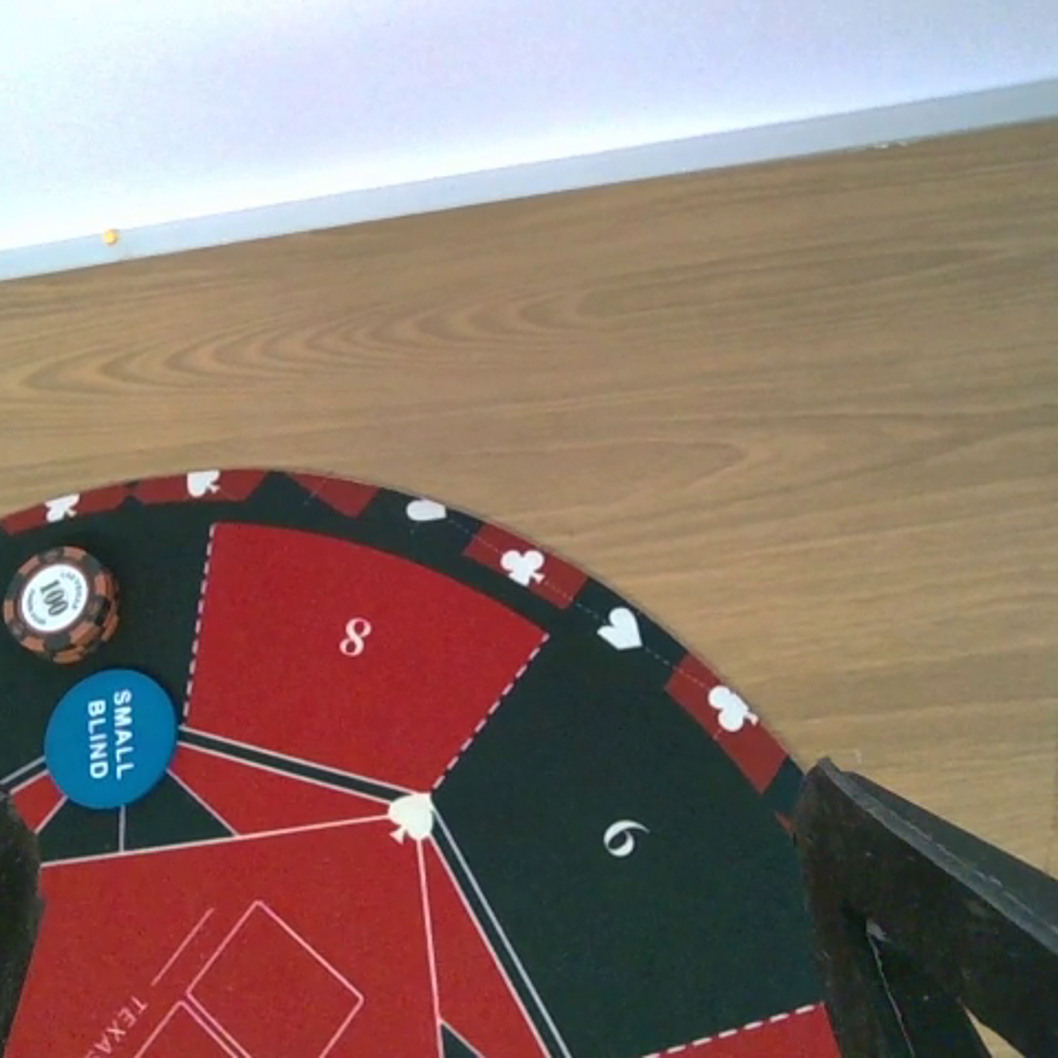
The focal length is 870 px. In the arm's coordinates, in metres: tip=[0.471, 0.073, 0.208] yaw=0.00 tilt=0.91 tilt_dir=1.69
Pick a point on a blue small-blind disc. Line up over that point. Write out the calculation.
Blue small-blind disc: at (111, 739)
Going straight down, the gripper lands at: (508, 898)
Offset right in the picture ≈ -0.136 m
Offset up in the picture ≈ 0.054 m
Picture right, in the arm's axes = (cos(yaw), sin(yaw)) = (cos(0.00), sin(0.00)) = (1.000, 0.000)
Picture up, in the arm's axes = (-sin(yaw), cos(yaw)) = (0.000, 1.000)
Move = offset right · picture right + offset up · picture up = -0.136 · (1.000, 0.000) + 0.054 · (0.000, 1.000) = (-0.136, 0.054) m
Goal = tip + move = (0.471, 0.073) + (-0.136, 0.054) = (0.335, 0.127) m
Length of the move = √((-0.136)² + 0.054²) = 0.146 m
Lined up to begin with (within 0.02 m)? 0.146 ≥ 0.02, so no
